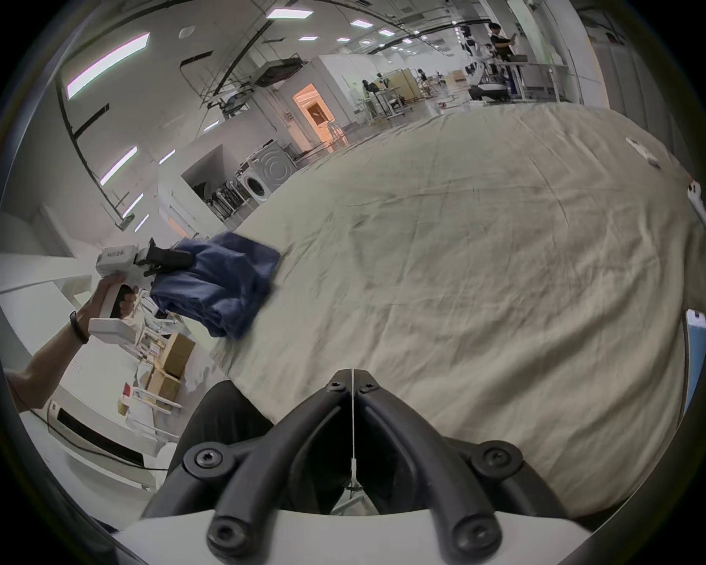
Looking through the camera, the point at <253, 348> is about 28 centimetres away.
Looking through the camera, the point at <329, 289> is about 28 centimetres away.
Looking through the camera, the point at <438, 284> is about 20 centimetres away.
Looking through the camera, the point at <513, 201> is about 21 centimetres away.
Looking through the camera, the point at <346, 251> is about 31 centimetres away.
